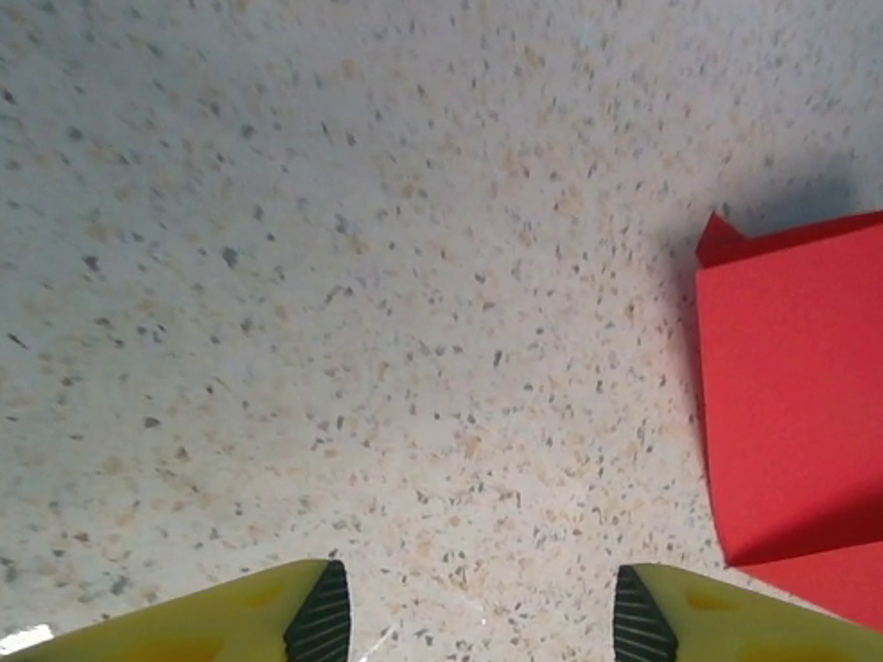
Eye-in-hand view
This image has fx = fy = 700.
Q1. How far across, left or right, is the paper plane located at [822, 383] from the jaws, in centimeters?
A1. Right 11.0 centimetres.

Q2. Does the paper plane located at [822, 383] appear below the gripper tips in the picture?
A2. No.

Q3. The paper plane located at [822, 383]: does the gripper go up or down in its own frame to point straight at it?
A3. Down.

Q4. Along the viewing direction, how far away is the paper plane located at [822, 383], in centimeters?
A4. 22.6 centimetres.

